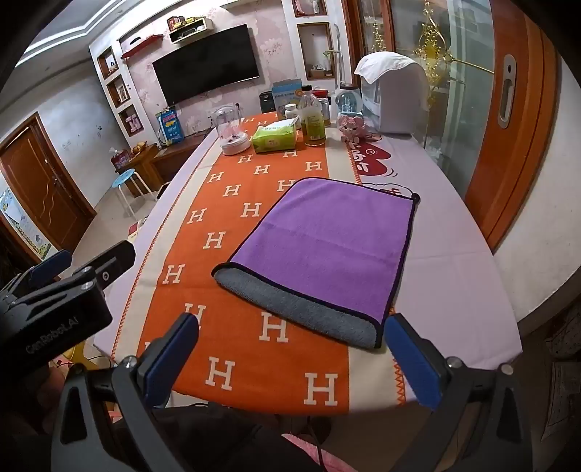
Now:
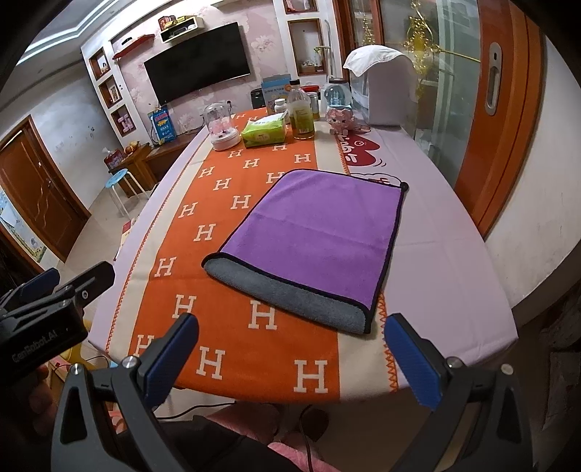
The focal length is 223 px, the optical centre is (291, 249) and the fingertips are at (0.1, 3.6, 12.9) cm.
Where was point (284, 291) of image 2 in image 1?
[296, 304]
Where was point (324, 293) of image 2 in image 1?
[335, 307]
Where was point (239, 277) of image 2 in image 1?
[250, 288]
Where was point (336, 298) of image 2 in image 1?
[347, 312]
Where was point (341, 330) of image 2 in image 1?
[352, 344]
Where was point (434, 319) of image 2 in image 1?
[442, 331]
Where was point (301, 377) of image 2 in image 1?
[311, 389]
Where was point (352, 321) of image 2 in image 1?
[363, 335]
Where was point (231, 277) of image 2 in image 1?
[242, 288]
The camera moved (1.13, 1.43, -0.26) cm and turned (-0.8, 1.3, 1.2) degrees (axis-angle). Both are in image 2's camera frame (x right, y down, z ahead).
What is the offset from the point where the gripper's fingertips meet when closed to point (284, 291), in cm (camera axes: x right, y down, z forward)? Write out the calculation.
In image 1: (296, 304)
Lens distortion: small
Without the rotation = (296, 304) rotated by (0.8, -1.3, -1.2) degrees = (292, 301)
Parallax in y = 301 - 291 = 10 px
Pixels from centre = 301 - 249 = 52 px
Depth = (focal length × move down - pixels from centre × move ahead) / parallax = (223 × 1.43 - 52 × (-0.26)) / 10 = (318.89 - (-13.52)) / 10 = 332.41 / 10 = 33.2 cm
Right of the camera ≈ -1.0 cm
Down from the camera ≈ 6.4 cm
Offset = (right, down, depth) - fingertips = (-1.0, 6.4, 33.2) - (0.1, 3.6, 12.9) = (-1.1, 2.8, 20.3) cm
Between the fingers? no
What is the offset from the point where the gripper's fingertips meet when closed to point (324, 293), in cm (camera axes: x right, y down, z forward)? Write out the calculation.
In image 1: (335, 307)
Lens distortion: small
Without the rotation = (335, 307) rotated by (0.8, -1.3, -1.2) degrees = (331, 303)
Parallax in y = 303 - 293 = 10 px
Pixels from centre = 303 - 249 = 54 px
Depth = (focal length × move down - pixels from centre × move ahead) / parallax = (223 × 1.43 - 54 × (-0.26)) / 10 = (318.89 - (-14.04)) / 10 = 332.93 / 10 = 33.3 cm
Right of the camera = (x - centre x) × depth / focal length = (324 - 291) × 33.3 / 223 = 4.9 cm
Down from the camera = (y - centre y) × depth / focal length = (293 - 249) × 33.3 / 223 = 6.6 cm
Offset = (right, down, depth) - fingertips = (4.9, 6.6, 33.3) - (0.1, 3.6, 12.9) = (4.8, 3.0, 20.4) cm
Between the fingers? no
